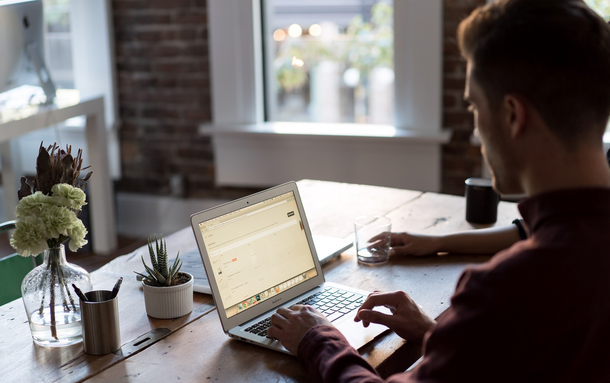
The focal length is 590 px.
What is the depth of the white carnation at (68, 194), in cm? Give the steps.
Edges: (51, 190), (85, 197)
Actual span across the view ≈ 6.5 cm
Span in the image = √((85 - 51)² + (197 - 190)²) = 35 px
Depth = focal length × actual span / span in the image = 590 × 6.5 / 35 = 109.6 cm
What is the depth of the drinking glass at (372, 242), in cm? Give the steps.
Edges: (372, 215), (372, 263)
Actual span across the view ≈ 12.5 cm
Span in the image = 263 - 215 = 48 px
Depth = focal length × actual span / span in the image = 590 × 12.5 / 48 = 153.6 cm
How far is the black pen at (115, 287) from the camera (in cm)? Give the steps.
Edges: (120, 277), (111, 299)
Actual span across the view ≈ 4.3 cm
Span in the image = √((120 - 111)² + (299 - 277)²) = 24 px
Depth = focal length × actual span / span in the image = 590 × 4.3 / 24 = 105.7 cm
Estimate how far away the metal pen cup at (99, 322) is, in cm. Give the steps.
Edges: (97, 290), (102, 354)
Actual span across the view ≈ 11.7 cm
Span in the image = √((102 - 97)² + (354 - 290)²) = 64 px
Depth = focal length × actual span / span in the image = 590 × 11.7 / 64 = 107.9 cm
